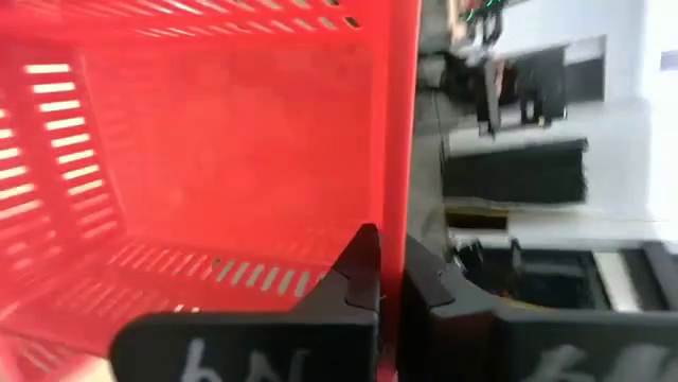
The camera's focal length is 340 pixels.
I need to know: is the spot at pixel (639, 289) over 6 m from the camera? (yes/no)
No.
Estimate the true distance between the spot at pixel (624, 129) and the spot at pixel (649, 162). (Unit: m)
0.41 m.
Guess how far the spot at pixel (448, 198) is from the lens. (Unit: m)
4.23 m.
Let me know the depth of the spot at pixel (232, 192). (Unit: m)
0.22 m.
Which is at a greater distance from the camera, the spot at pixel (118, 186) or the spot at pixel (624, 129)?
The spot at pixel (624, 129).
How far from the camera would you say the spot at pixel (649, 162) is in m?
3.53 m.
